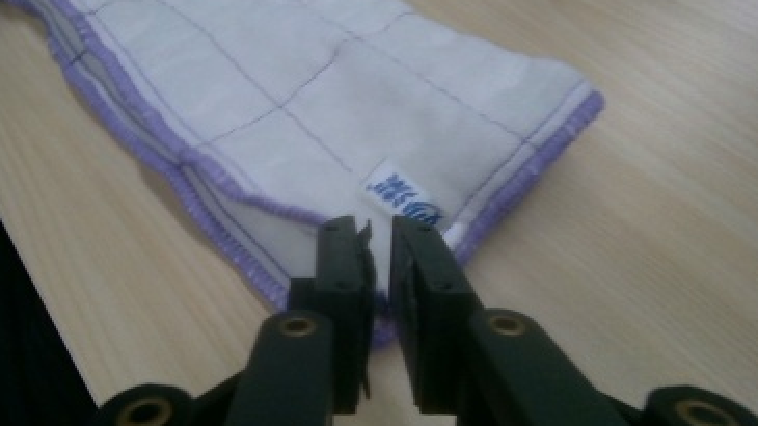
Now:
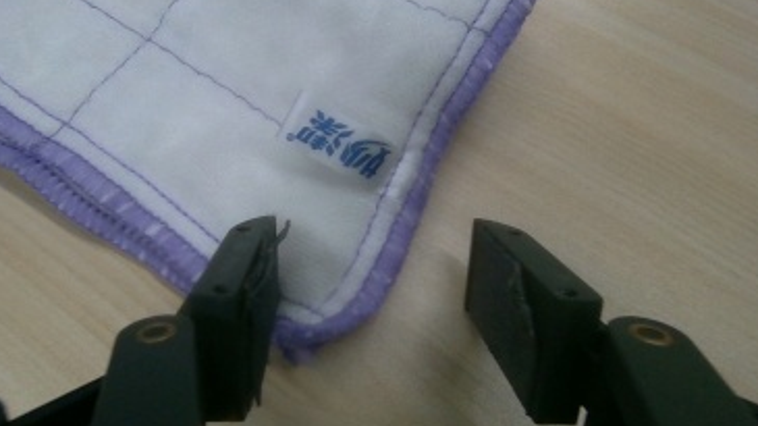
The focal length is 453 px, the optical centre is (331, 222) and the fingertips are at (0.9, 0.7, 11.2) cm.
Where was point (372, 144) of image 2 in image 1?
[429, 207]
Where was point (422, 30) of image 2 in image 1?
[485, 136]
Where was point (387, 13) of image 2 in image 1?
[461, 120]
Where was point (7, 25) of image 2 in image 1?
[184, 77]
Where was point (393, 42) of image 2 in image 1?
[461, 141]
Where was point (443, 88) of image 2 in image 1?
[494, 181]
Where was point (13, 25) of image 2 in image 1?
[190, 79]
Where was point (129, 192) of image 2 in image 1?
[250, 199]
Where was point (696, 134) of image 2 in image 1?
[712, 266]
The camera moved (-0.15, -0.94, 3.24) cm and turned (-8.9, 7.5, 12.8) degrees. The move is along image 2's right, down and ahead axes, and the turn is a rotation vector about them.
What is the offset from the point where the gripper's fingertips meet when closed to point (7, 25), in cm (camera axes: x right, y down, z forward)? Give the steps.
Match in image 1: (184, 77)
Lens distortion: small
Corrected for the turn = (184, 77) rotated by (8.9, -7.5, -12.8) degrees = (63, 33)
Disparity in x = 63 - 7 = 56 px
Pixels from centre = 63 - 331 = -268 px
Depth = (focal length · move right - pixels from centre · move ahead) / disparity = (453 · (-0.15) - (-268) · 3.24) / 56 = (-67.95 - (-868.32)) / 56 = 800.37 / 56 = 14.3 cm
Right of the camera ≈ -10.4 cm
Down from the camera ≈ -6.3 cm
Offset = (right, down, depth) - fingertips = (-10.4, -6.3, 14.3) - (0.9, 0.7, 11.2) = (-11.3, -7.0, 3.1) cm
Between the fingers? no
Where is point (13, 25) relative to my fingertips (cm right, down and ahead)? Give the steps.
Match in image 1: (190, 79)
Lens distortion: small
Corrected for the turn = (190, 79) rotated by (8.9, -7.5, -12.8) degrees = (70, 34)
Disparity in x = 70 - 13 = 57 px
Pixels from centre = 70 - 331 = -261 px
Depth = (focal length · move right - pixels from centre · move ahead) / disparity = (453 · (-0.15) - (-261) · 3.24) / 57 = (-67.95 - (-845.64)) / 57 = 777.69 / 57 = 13.6 cm
Right of the camera ≈ -9.7 cm
Down from the camera ≈ -6.0 cm
Offset = (right, down, depth) - fingertips = (-9.7, -6.0, 13.6) - (0.9, 0.7, 11.2) = (-10.6, -6.7, 2.4) cm
Between the fingers? no
